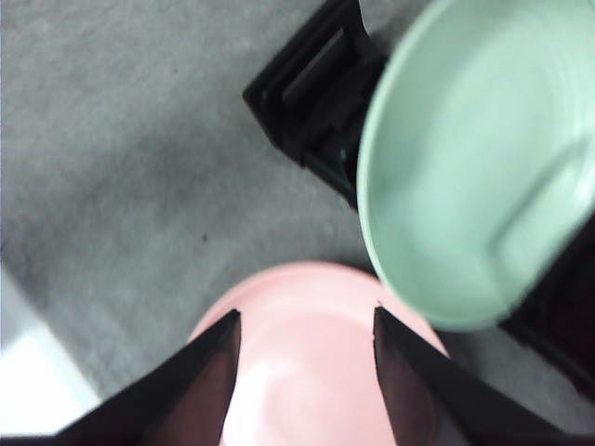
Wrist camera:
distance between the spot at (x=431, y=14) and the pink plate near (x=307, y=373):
10 inches
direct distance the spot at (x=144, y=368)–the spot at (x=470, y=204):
11 inches
